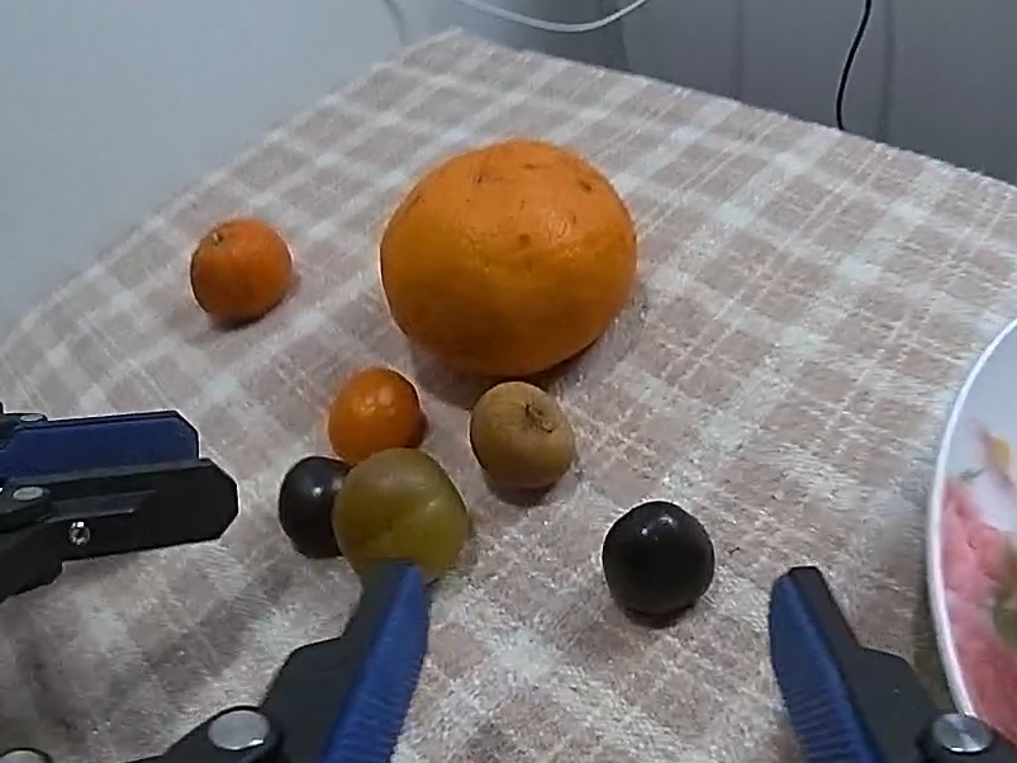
If the camera can't move and both are equally far away, which of the orange at pixel column 511, row 242 or the brown fruit at pixel column 524, row 442 would need a more telephoto setting to fill the picture? the brown fruit
If you rotated this photo by 180 degrees, would the orange at pixel column 511, row 242 be the lower of the two, compared with the brown fruit at pixel column 524, row 442? yes
Two boxes are each made to snugly fit one item, the orange at pixel column 511, row 242 or the brown fruit at pixel column 524, row 442. Which box is made for the brown fruit at pixel column 524, row 442, the smaller box or the bigger box? the smaller box
Trimming the image upward from its lower edge, which of the orange at pixel column 511, row 242 or the brown fruit at pixel column 524, row 442 is the last to be trimmed off? the orange
